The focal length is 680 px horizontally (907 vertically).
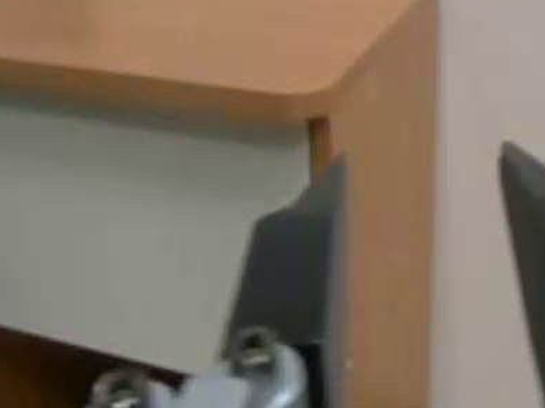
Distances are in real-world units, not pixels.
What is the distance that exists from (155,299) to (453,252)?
1.220 ft

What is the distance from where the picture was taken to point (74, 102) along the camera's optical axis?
0.461 metres

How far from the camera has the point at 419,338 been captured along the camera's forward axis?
711 mm

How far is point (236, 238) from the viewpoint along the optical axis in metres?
0.447

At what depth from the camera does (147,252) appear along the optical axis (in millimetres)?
480

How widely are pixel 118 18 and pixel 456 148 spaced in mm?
355

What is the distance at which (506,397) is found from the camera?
768 mm

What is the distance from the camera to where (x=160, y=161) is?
450 millimetres

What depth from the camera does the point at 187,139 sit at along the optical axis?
0.435 m

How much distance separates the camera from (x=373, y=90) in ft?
1.535

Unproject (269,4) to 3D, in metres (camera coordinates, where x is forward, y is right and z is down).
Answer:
(0.563, -0.002, -0.123)

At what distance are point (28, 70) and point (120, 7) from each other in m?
0.132

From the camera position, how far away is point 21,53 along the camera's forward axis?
46.2 centimetres

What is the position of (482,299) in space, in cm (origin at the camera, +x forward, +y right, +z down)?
(74.2, 23.4, 8.0)

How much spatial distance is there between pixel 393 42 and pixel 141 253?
214mm

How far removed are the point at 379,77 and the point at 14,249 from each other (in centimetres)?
27.9

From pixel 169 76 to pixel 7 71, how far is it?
0.116m

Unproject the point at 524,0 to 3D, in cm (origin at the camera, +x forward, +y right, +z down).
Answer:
(62.2, 24.2, -14.7)
